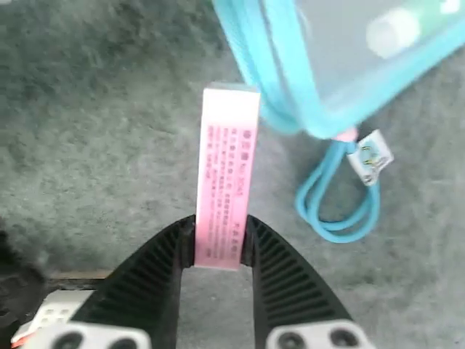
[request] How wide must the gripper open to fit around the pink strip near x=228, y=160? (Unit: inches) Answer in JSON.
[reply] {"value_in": 0.7}
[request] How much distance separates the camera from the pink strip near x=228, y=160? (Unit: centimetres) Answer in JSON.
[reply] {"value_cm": 11.0}
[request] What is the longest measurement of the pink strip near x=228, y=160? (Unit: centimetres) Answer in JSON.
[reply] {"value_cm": 6.9}
